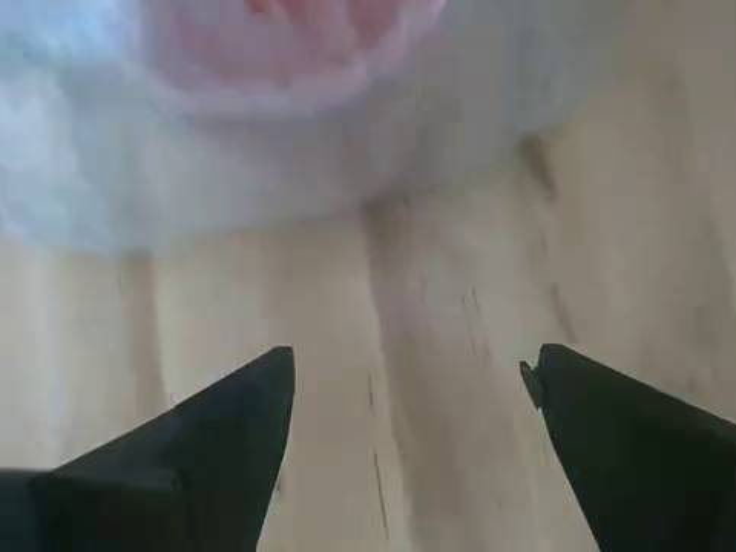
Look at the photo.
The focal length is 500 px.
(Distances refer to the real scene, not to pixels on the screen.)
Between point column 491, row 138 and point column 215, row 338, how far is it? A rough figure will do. 13 cm
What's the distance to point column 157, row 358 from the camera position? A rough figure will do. 19 cm
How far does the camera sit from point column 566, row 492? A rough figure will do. 17 cm
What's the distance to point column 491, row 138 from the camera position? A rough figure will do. 19 cm
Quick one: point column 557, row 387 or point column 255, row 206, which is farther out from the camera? Point column 255, row 206
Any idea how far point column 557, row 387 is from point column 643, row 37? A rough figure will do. 17 cm
